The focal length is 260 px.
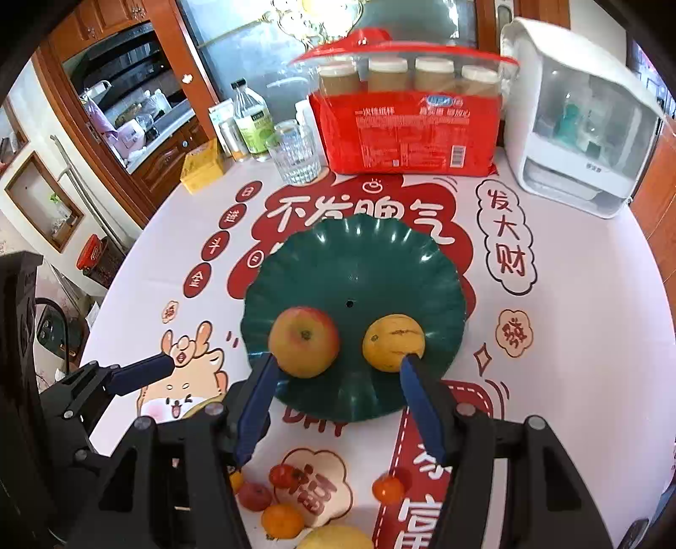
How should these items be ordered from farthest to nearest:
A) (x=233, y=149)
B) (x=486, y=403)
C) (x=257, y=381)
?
(x=233, y=149)
(x=486, y=403)
(x=257, y=381)

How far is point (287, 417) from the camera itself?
0.237 metres

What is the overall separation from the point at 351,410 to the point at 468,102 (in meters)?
0.397

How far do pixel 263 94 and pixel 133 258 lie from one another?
1.571 feet

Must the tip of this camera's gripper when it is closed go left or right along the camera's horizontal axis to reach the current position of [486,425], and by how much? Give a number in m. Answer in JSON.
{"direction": "right", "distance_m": 0.043}

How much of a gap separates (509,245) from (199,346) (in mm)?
431

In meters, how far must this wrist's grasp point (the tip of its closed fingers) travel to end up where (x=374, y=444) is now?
0.138

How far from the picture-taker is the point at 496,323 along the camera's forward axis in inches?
9.55

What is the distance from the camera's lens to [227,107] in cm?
46.7

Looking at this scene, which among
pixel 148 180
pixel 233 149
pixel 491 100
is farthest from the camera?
pixel 148 180

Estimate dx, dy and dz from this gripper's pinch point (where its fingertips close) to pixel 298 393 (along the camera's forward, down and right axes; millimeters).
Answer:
(101, 62, -40)

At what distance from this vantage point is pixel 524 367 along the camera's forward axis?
0.693ft

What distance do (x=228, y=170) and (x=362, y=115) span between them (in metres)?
0.370

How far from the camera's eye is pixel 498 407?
7.86 inches

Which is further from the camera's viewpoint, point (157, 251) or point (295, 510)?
point (157, 251)

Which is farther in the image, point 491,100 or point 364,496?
point 491,100

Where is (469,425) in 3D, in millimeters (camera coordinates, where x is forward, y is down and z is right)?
(62, 40, 38)

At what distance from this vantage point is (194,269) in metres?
0.371

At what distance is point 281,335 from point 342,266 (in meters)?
0.123

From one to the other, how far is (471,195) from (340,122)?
224 millimetres

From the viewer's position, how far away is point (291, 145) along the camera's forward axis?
1.196 feet

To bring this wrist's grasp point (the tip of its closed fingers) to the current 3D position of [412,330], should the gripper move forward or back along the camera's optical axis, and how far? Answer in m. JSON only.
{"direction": "forward", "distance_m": 0.075}

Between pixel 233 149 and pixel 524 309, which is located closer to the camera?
pixel 524 309

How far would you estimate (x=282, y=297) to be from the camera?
0.298 m

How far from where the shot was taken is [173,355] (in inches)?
11.75

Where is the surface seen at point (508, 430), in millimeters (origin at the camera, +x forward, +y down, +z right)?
(60, 44, 54)

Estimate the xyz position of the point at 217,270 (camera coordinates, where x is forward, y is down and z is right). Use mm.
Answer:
(359, -31, -184)
